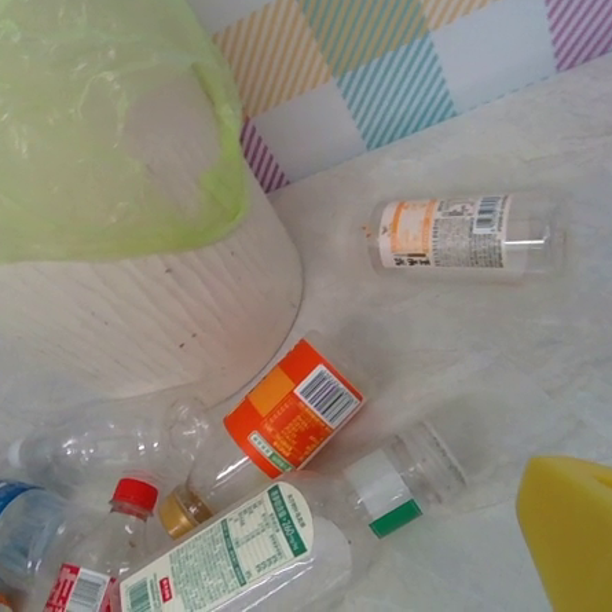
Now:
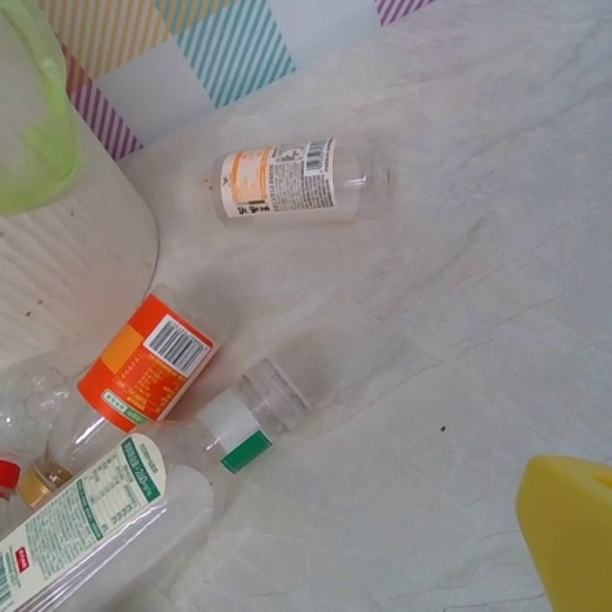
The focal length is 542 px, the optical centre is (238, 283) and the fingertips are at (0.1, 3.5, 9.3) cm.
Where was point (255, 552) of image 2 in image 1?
out of view
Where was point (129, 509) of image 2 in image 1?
[275, 560]
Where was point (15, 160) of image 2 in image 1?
[190, 202]
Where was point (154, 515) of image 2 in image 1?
[299, 570]
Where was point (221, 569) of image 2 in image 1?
out of view
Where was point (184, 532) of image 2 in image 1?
[323, 591]
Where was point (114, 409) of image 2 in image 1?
[260, 451]
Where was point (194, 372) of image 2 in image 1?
[341, 423]
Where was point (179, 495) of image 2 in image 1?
[324, 555]
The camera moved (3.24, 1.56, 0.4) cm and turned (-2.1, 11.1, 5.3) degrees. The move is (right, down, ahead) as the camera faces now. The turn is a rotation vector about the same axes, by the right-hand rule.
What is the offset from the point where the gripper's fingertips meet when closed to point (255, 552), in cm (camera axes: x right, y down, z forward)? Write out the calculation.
Same point in image 1: out of view, so can't triangulate
Estimated depth ≈ 29.4 cm
Right of the camera = (x − centre x) × depth ÷ focal length = (255 − 238) × 29.4 ÷ 542 = 0.9 cm
Down from the camera = (y − centre y) × depth ÷ focal length = (552 − 283) × 29.4 ÷ 542 = 14.6 cm
From the fingertips = (right, down, depth) − fingertips = (0.9, 14.6, 29.4) − (0.1, 3.5, 9.3) = (0.8, 11.1, 20.1) cm
If I closed now, would that point be between the fingertips? no
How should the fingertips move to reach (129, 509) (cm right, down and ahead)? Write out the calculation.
Same point in image 1: (275, 560)
Lens distortion: small
Without the rotation = (275, 560) rotated by (2.1, -11.1, -5.3) degrees = (194, 536)
Shift in x = 194 − 129 = 65 px
Pixels from centre = 194 − 238 = -44 px
Depth = (focal length × move right − pixels from centre × move ahead) ÷ shift = (542 × 3.24 − (-44) × 0.4) ÷ 65 = (1756.08 − (-17.6)) ÷ 65 = 1773.68 ÷ 65 = 27.3 cm
Right of the camera = (x − centre x) × depth ÷ focal length = (129 − 238) × 27.3 ÷ 542 = -5.5 cm
Down from the camera = (y − centre y) × depth ÷ focal length = (509 − 283) × 27.3 ÷ 542 = 11.4 cm
From the fingertips = (right, down, depth) − fingertips = (-5.5, 11.4, 27.3) − (0.1, 3.5, 9.3) = (-5.6, 7.9, 18.0) cm
If I closed now, would that point be between the fingertips? no
